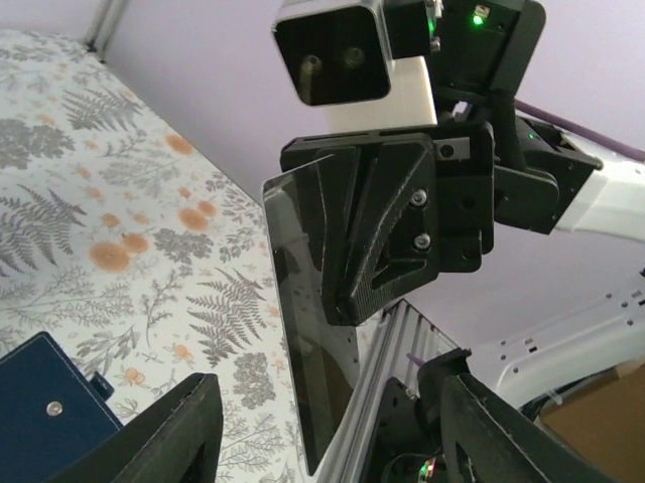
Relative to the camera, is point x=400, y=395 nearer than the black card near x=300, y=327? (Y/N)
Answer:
N
